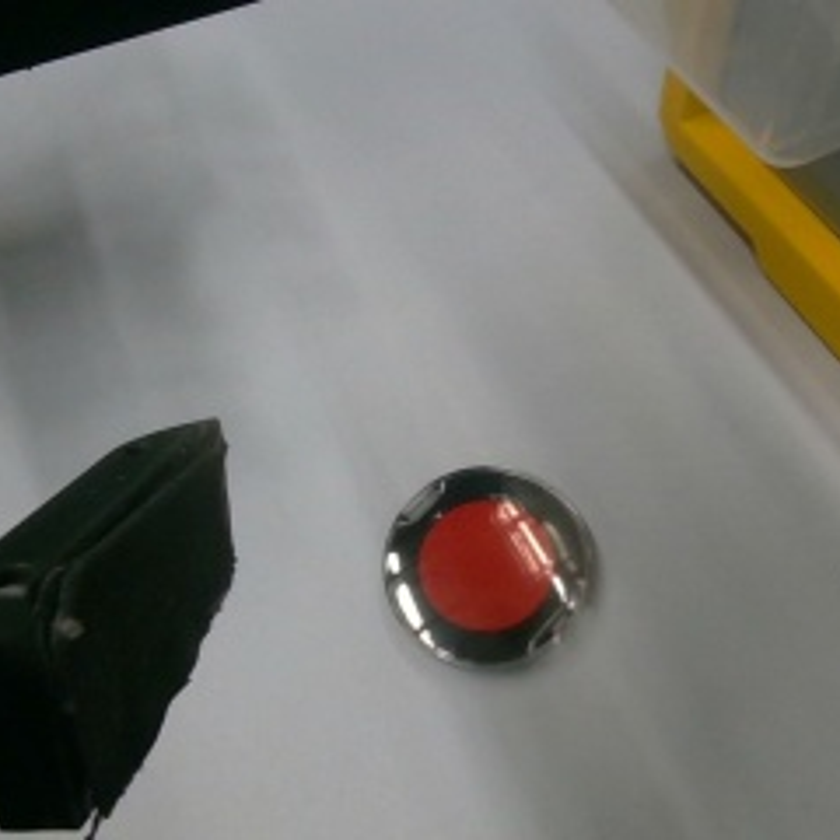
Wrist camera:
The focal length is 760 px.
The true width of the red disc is 3.9 cm.
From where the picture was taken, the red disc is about 22.6 cm away.
